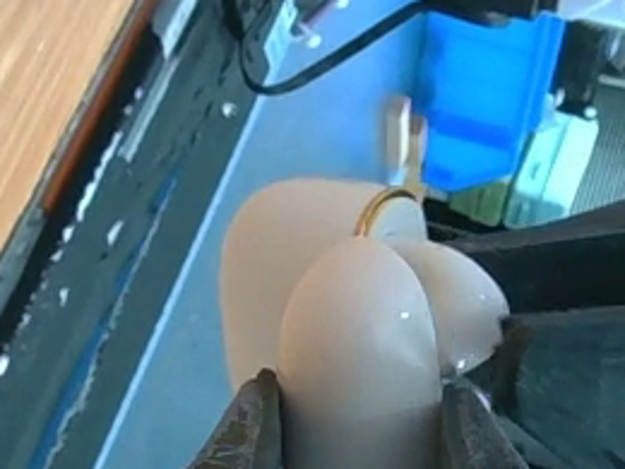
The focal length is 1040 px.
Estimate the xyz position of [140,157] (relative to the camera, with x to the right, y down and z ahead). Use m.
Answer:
(-0.076, -0.034, 0.474)

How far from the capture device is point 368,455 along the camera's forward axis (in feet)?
0.442

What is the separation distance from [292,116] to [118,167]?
0.223 metres

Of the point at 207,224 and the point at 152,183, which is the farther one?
the point at 207,224

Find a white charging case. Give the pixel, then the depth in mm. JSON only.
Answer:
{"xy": [366, 378], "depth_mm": 132}

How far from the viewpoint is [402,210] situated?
0.523 feet

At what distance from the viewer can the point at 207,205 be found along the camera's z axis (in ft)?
1.831

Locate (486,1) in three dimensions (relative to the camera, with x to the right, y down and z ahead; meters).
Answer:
(0.087, -0.115, 0.514)

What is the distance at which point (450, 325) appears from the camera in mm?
145

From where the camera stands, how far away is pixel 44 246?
1.369 ft

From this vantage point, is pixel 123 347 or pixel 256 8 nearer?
pixel 123 347

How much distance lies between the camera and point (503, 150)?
0.989m

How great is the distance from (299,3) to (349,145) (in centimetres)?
23.1

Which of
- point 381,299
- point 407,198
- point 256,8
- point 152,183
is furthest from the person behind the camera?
point 256,8

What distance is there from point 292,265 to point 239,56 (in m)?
0.405

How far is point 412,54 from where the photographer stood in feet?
3.179

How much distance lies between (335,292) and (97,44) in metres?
0.302

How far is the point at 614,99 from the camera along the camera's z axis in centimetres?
442.3
